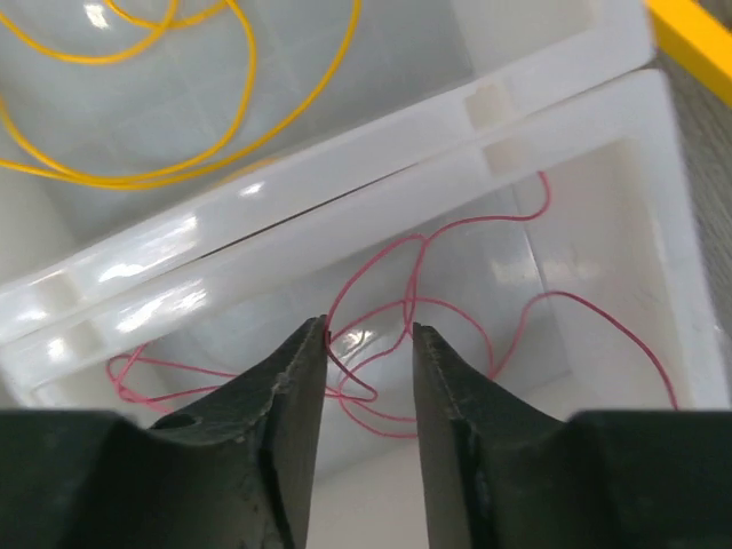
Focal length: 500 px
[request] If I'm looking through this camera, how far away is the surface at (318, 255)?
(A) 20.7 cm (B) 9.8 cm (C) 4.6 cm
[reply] (B) 9.8 cm
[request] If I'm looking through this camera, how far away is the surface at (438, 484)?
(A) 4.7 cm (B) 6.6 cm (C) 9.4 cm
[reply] (C) 9.4 cm
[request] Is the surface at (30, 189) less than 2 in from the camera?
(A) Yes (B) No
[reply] (B) No
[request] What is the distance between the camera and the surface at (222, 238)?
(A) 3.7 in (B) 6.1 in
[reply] (A) 3.7 in
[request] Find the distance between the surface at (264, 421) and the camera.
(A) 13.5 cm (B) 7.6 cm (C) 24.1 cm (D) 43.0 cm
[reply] (B) 7.6 cm
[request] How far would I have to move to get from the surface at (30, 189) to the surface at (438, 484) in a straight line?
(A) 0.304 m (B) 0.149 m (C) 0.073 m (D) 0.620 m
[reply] (B) 0.149 m
